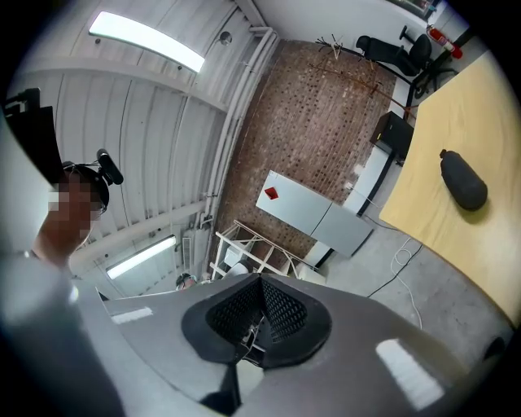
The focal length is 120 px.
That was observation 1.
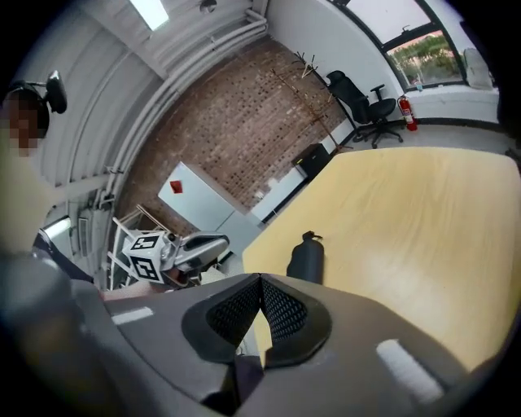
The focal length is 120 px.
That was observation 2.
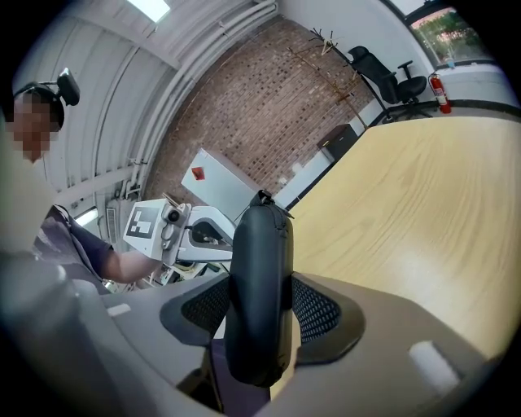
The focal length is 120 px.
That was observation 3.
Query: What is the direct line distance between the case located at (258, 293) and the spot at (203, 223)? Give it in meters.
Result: 0.14 meters
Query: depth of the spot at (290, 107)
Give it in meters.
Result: The depth is 1.44 meters.
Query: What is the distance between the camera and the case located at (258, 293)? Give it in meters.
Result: The depth is 0.08 meters.
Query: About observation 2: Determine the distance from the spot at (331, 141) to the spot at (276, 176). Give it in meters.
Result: About 1.24 meters.
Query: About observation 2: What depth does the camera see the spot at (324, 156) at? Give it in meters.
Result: About 1.48 meters from the camera.
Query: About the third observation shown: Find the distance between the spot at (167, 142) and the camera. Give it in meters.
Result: 1.66 meters, roughly.
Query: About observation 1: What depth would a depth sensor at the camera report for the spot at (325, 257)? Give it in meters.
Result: Close to 2.14 meters.
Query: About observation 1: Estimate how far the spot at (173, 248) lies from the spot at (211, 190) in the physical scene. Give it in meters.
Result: Best guess: 1.46 meters.
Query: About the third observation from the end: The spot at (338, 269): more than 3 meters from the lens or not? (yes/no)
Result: No.
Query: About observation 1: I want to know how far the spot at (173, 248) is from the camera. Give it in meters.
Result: Roughly 2.18 meters.
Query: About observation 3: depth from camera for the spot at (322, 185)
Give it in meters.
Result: Close to 0.37 meters.
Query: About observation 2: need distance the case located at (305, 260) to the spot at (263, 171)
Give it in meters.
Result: About 1.88 meters.
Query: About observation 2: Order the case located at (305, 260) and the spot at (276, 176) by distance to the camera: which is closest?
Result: The case located at (305, 260) is closest.
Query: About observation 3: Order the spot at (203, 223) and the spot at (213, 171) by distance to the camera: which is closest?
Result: The spot at (203, 223), it seems.
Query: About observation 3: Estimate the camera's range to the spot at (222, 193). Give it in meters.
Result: Around 1.41 meters.
